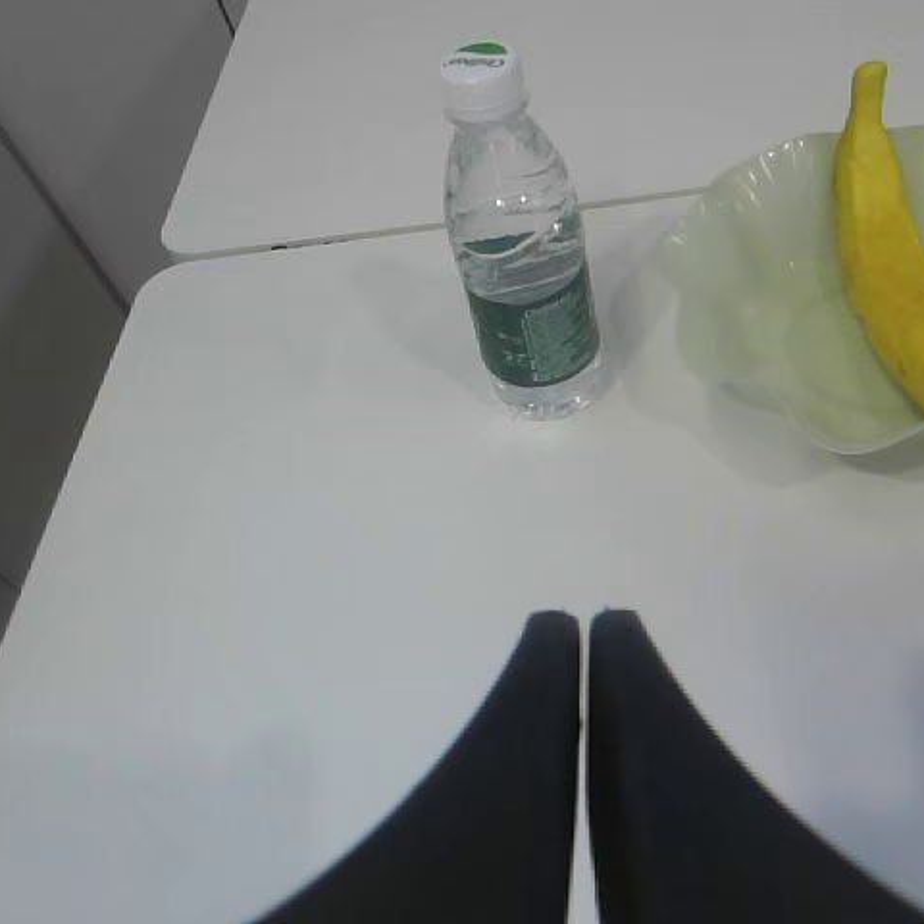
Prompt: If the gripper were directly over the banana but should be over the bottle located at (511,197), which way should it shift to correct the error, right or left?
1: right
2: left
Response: 2

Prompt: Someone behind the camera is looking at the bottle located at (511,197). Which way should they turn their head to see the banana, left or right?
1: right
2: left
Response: 1

